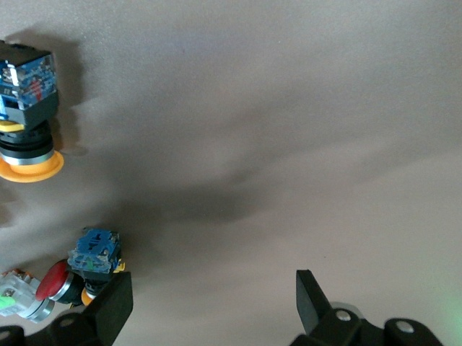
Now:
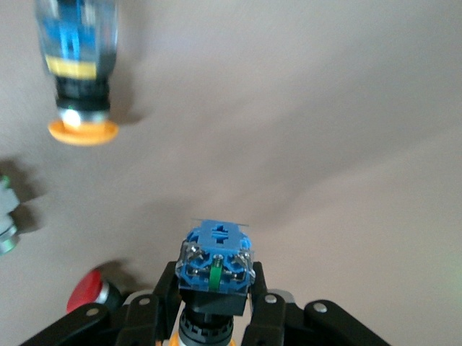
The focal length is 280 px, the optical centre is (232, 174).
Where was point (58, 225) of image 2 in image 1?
[27, 225]
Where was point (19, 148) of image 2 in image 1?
out of view
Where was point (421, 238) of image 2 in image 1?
[364, 274]
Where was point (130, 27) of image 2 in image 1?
[67, 75]
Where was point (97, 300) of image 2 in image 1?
[60, 288]
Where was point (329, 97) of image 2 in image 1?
[267, 150]
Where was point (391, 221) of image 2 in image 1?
[333, 258]
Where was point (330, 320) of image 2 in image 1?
on the gripper
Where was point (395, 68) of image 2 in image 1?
[337, 130]
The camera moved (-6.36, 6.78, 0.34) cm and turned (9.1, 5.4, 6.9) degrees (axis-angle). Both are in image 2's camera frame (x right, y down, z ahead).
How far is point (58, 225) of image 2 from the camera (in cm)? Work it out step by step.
Match in image 1: (27, 225)
Lens distortion: small
With the camera's turn undone = (27, 225) rotated by (-9.1, -5.4, -6.9) degrees = (-18, 309)
Disparity in y = 309 - 225 = 84 px
Pixels from centre = 309 - 174 = 135 px
Depth = (focal length * move down - pixels from centre * move ahead) / disparity = (280 * 6.78 - 135 * 0.34) / 84 = (1898.4 - 45.9) / 84 = 1852.5 / 84 = 22.1 cm
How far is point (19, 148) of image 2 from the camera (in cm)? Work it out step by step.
Match in image 1: out of view, so can't triangulate
Estimated depth: about 19.2 cm
